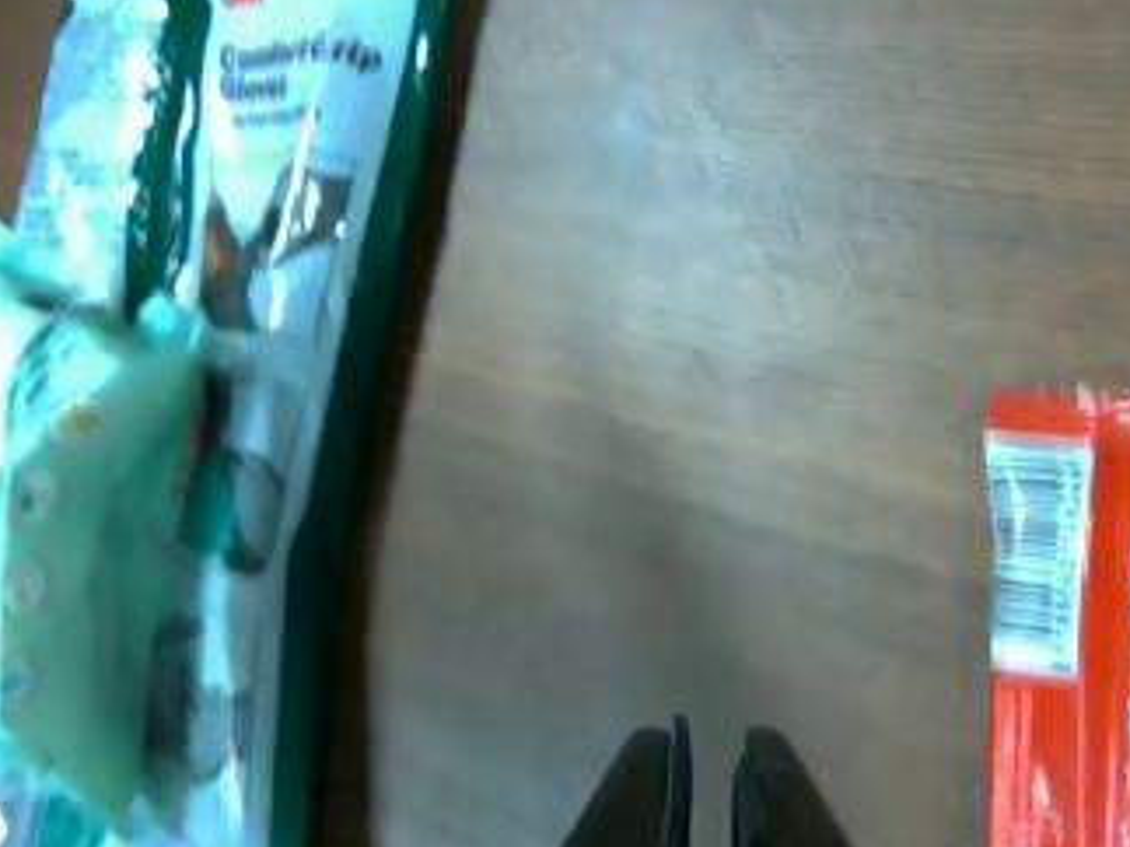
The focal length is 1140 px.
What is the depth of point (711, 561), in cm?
20.0
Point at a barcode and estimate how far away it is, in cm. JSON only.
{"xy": [1037, 467], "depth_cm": 16.7}
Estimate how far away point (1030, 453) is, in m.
0.167
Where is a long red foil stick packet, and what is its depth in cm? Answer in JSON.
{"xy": [1107, 456], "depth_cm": 16.2}
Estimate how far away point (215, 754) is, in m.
0.230
